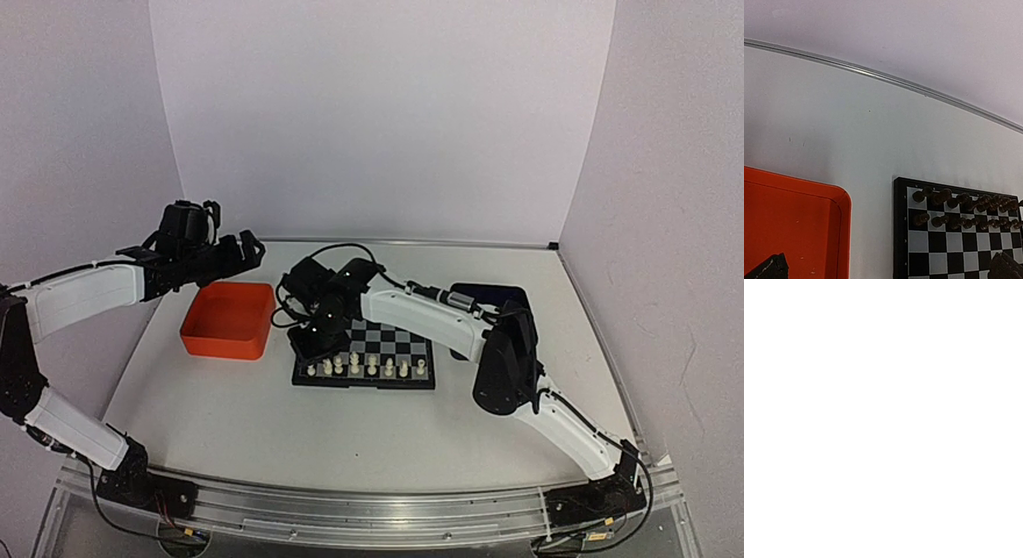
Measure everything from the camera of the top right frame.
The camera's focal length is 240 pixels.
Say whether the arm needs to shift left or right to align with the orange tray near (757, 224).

My answer: left.

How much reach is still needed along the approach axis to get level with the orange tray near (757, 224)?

About 0.121 metres.

